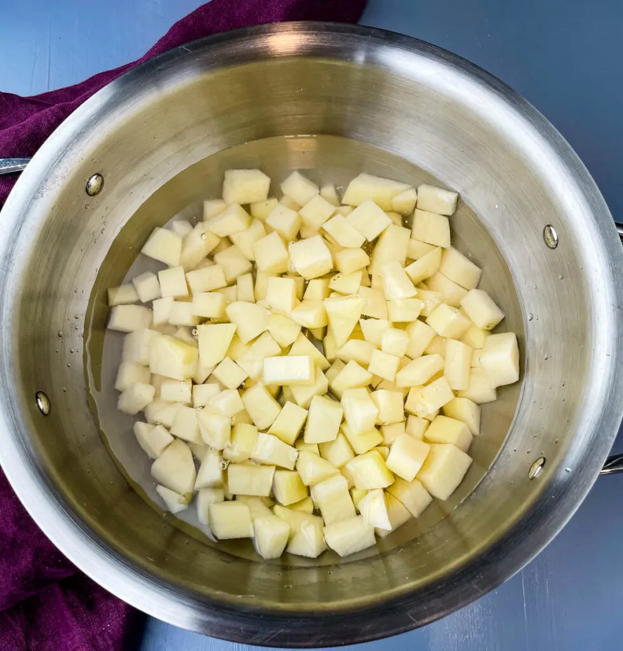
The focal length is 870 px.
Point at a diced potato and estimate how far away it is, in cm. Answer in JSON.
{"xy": [373, 191], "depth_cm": 41.3}
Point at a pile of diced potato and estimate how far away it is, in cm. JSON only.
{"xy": [309, 361], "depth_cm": 38.4}
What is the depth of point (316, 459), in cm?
38.1
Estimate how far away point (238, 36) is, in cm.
35.2
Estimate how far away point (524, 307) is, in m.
0.393
